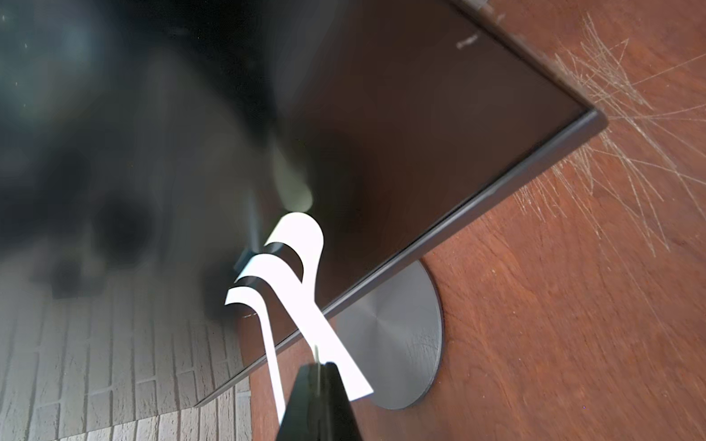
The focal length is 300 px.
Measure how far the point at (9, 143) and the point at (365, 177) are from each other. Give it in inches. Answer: I get 4 inches.
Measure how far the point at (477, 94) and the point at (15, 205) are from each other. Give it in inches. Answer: I get 5 inches.
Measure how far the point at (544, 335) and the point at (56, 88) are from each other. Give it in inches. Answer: I get 13 inches.
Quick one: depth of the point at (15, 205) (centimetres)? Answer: The camera is 7 centimetres from the point at (15, 205).
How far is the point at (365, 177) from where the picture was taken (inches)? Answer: Its depth is about 4 inches.
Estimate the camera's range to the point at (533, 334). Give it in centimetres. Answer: Close to 28 centimetres.
